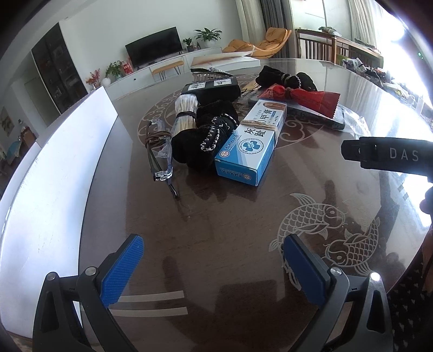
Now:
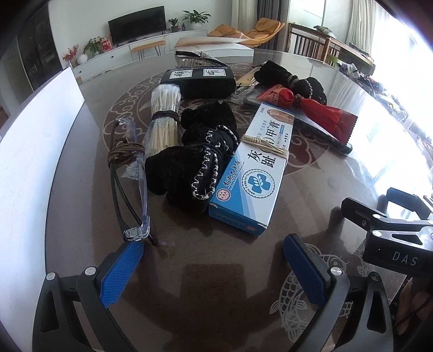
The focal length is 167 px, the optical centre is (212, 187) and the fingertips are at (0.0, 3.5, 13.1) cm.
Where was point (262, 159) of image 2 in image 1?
[255, 133]
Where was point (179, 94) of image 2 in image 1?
[195, 101]
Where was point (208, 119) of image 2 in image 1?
[215, 111]
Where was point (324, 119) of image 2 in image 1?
[310, 101]
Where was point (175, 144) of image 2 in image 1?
[192, 128]
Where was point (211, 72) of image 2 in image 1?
[219, 82]
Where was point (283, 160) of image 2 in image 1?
[271, 132]
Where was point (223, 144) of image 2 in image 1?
[225, 125]
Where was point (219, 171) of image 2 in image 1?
[221, 139]
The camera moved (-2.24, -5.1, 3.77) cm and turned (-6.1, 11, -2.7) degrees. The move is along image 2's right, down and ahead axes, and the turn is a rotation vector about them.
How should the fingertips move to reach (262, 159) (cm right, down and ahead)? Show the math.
In image 1: (255, 133)
Lens distortion: too large to triangulate
Depth by eye ≈ 12.4 cm
Right of the camera ≈ 3.9 cm
Down from the camera ≈ -2.2 cm
Offset = (right, down, depth) − fingertips = (3.9, -2.2, 12.4) − (0.0, 3.5, 13.1) = (3.9, -5.7, -0.7) cm
Between the fingers? no
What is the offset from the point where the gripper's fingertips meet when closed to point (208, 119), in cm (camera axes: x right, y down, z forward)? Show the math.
In image 1: (215, 111)
Lens distortion: too large to triangulate
Depth by eye ≈ 12.8 cm
Right of the camera ≈ -0.3 cm
Down from the camera ≈ -5.5 cm
Offset = (right, down, depth) − fingertips = (-0.3, -5.5, 12.8) − (0.0, 3.5, 13.1) = (-0.3, -9.0, -0.3) cm
Between the fingers? no
